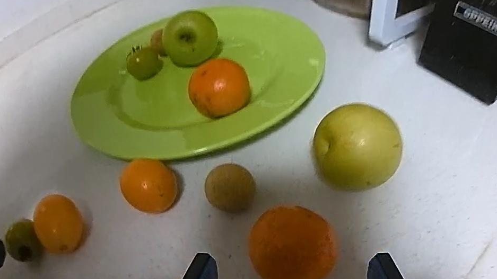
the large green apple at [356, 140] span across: 49 mm
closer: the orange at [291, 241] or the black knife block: the orange
